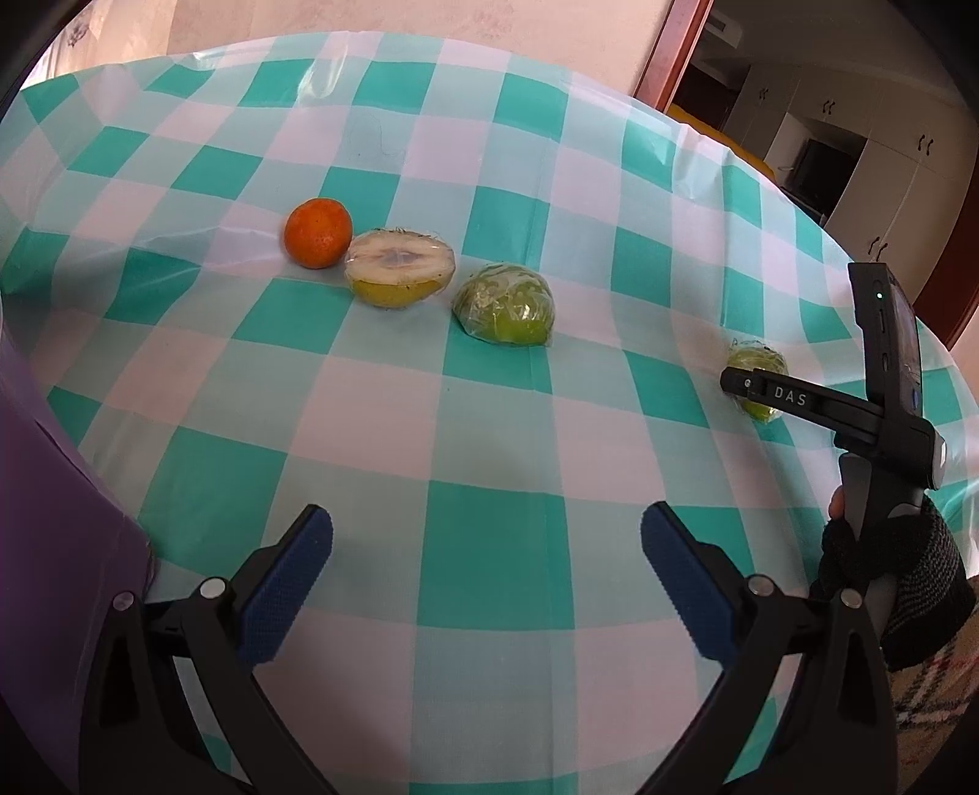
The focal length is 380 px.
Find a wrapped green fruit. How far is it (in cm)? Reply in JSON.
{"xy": [503, 305], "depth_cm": 19.2}
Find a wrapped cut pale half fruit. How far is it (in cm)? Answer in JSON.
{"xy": [399, 276], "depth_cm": 17.8}
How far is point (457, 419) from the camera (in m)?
0.17
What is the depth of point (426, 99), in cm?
22.0
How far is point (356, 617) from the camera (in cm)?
10.2
